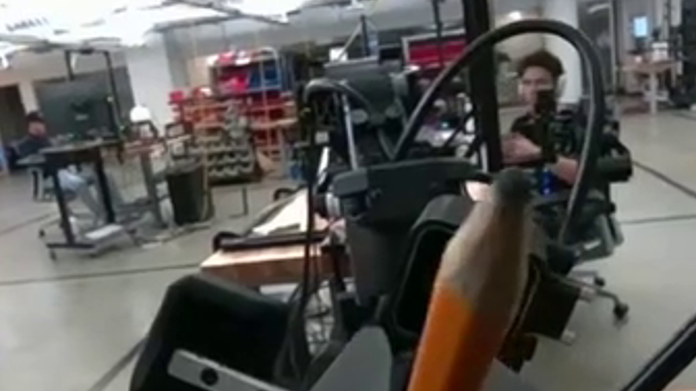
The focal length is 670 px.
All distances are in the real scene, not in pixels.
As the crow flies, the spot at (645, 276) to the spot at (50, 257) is 448.4 centimetres.
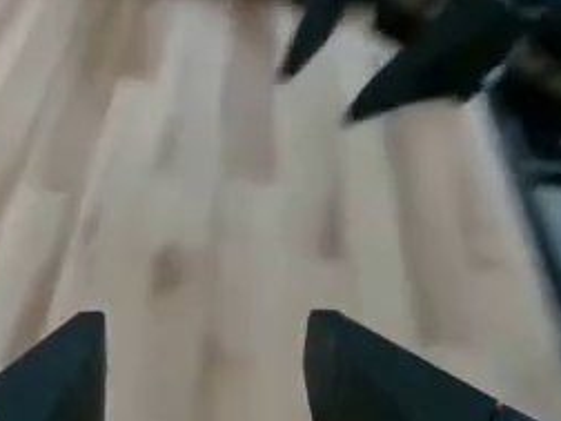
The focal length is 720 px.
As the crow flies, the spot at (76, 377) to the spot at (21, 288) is 35.2 centimetres.
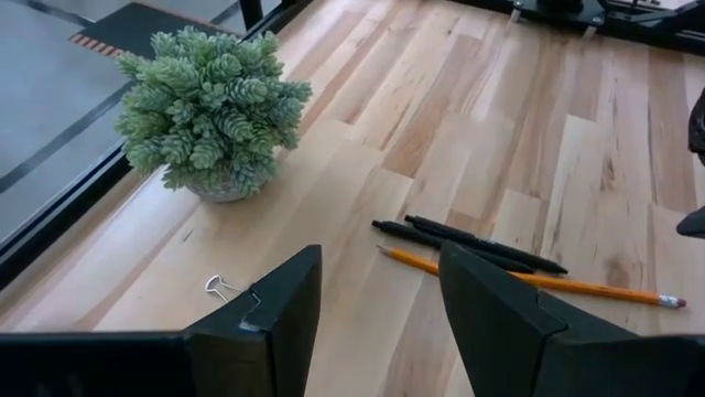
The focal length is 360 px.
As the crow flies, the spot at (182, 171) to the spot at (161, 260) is 9.7 centimetres.
